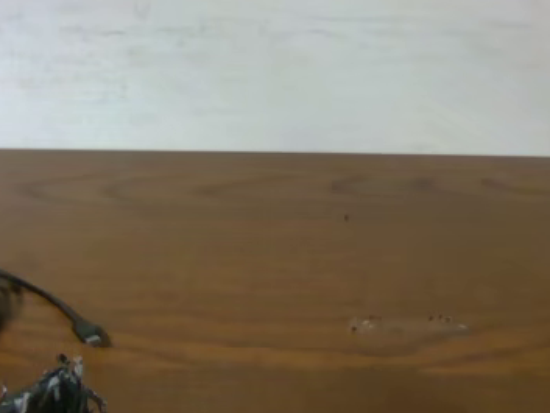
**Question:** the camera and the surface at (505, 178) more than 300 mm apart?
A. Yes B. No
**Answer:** A

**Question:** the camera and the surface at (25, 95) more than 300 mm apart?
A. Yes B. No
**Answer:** A

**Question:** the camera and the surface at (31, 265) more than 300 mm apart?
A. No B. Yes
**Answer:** B

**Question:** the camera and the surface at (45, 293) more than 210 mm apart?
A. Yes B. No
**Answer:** A

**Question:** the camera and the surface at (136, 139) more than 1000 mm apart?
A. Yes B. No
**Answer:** B

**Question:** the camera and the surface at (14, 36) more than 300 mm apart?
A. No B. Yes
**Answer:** B

